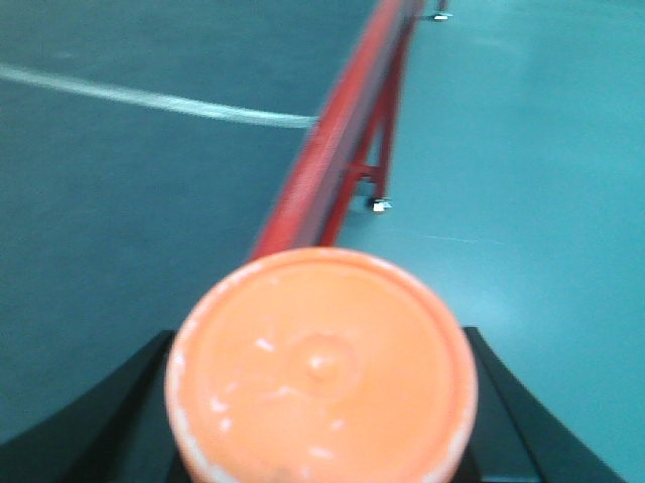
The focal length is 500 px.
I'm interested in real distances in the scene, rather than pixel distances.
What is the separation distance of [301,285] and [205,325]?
2.1 centimetres

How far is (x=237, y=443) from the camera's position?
0.261ft

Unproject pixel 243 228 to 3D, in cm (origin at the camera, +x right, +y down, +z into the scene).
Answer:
(-6.6, 0.9, 49.8)

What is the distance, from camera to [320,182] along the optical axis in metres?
0.553

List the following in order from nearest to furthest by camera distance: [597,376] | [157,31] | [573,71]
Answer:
1. [157,31]
2. [597,376]
3. [573,71]

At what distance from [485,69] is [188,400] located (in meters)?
2.254

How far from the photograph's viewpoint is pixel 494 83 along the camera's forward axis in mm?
2040

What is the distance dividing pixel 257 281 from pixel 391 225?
4.928ft

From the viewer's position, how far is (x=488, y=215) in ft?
5.222

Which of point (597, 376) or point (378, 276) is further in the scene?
point (597, 376)

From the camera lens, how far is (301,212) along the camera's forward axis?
50.7 centimetres

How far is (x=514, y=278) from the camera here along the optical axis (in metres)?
1.437

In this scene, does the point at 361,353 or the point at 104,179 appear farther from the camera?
the point at 104,179

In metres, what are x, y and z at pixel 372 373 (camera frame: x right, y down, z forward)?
(0.011, 0.028, 0.090)

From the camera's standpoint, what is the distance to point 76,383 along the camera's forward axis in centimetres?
38.4

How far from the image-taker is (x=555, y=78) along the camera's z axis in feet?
6.683

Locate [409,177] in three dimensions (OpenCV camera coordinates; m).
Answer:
(0.345, -0.145, 1.714)

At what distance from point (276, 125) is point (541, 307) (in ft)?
3.526

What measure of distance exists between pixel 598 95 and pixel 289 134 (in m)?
1.813

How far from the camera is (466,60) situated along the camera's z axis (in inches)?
84.52

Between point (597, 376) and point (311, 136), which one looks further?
point (597, 376)

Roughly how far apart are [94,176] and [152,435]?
521 mm

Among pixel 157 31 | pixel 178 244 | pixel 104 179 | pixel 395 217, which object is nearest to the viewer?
pixel 178 244
